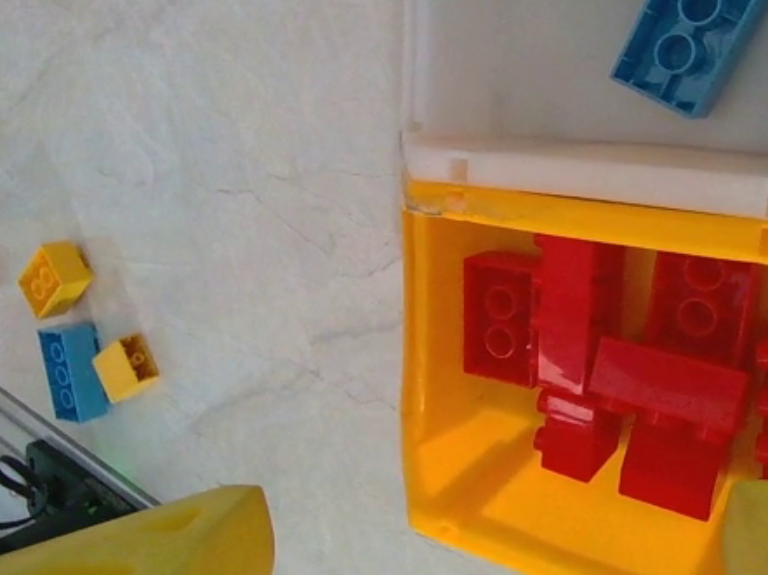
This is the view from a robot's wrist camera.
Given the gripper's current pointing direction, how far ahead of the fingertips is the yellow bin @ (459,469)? 4.7 inches
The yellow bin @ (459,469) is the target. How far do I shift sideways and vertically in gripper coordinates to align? 0.4 inches to the left, then 4.0 inches down
